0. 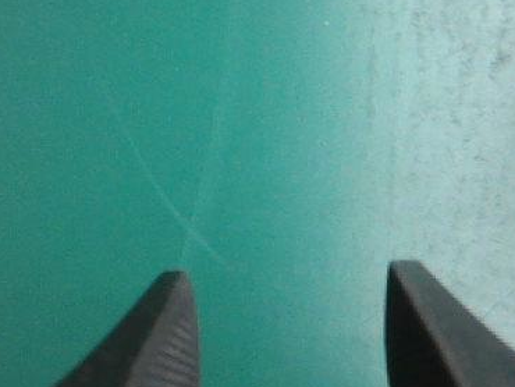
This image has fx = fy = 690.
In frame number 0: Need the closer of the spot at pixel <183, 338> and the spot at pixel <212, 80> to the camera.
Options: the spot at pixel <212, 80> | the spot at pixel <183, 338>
the spot at pixel <183, 338>
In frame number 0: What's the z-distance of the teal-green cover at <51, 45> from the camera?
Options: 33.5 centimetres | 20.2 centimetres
33.5 centimetres
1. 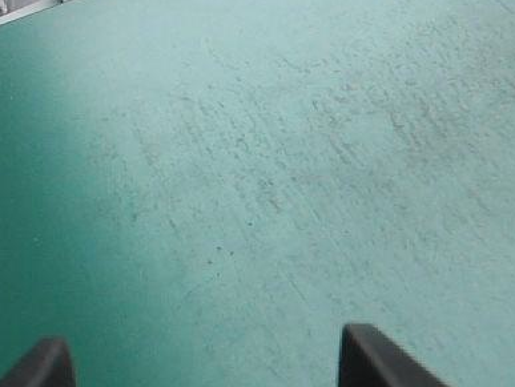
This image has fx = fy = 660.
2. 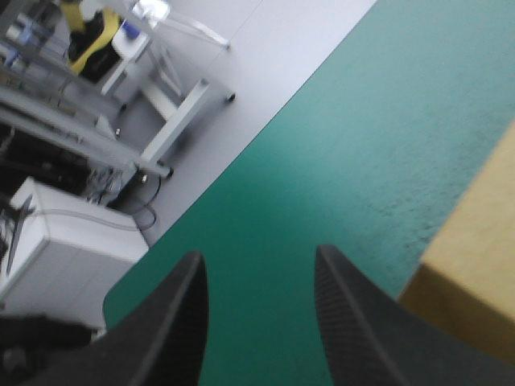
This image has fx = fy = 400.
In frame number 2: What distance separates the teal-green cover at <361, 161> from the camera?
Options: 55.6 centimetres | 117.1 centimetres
55.6 centimetres
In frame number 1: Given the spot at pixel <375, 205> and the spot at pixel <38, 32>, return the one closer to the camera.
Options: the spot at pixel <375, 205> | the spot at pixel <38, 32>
the spot at pixel <375, 205>
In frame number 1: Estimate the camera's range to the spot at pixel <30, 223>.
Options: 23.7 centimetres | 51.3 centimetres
51.3 centimetres
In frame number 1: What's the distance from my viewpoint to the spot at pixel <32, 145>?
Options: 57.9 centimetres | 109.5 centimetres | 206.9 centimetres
57.9 centimetres
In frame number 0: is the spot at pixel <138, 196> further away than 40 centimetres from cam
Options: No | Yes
No
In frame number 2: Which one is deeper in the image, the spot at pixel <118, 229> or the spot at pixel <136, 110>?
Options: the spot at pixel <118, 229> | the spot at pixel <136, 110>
the spot at pixel <136, 110>
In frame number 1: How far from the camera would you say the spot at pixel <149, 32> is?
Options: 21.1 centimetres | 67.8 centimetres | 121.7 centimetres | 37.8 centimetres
67.8 centimetres
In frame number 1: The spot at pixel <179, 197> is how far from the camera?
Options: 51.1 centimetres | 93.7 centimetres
51.1 centimetres
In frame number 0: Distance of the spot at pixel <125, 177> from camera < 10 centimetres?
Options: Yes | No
No
